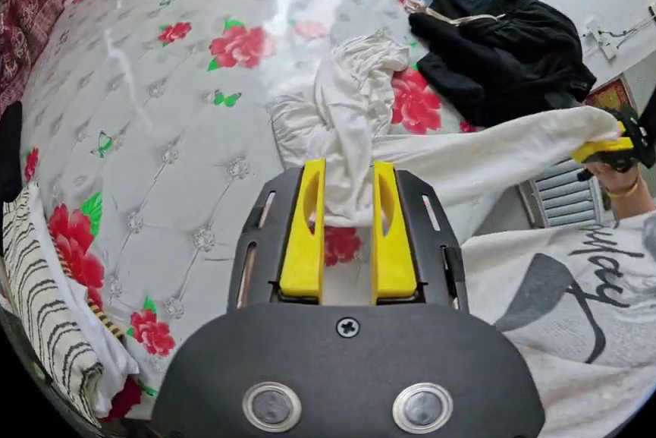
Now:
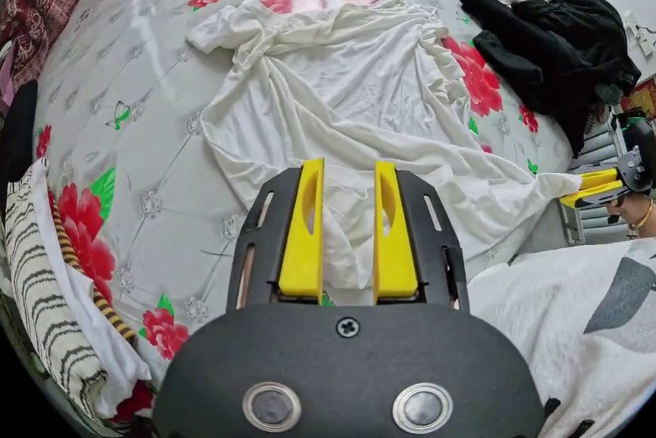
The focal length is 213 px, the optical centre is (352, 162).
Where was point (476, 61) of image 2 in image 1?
[417, 84]
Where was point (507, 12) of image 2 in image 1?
[453, 33]
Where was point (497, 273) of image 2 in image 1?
hidden
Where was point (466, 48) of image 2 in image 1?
[409, 73]
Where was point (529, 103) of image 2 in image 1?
[472, 119]
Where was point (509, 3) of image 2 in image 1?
[458, 23]
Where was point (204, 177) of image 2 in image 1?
[177, 198]
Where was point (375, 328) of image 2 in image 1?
on the gripper
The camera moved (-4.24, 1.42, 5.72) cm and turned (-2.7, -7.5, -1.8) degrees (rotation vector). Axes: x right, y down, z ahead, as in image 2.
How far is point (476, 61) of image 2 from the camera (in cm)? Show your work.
Match in image 1: (417, 84)
Lens distortion: too large to triangulate
Depth by eye ≈ 37.2 cm
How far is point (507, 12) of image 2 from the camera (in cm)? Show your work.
Match in image 1: (453, 33)
Lens distortion: too large to triangulate
Depth by eye ≈ 36.5 cm
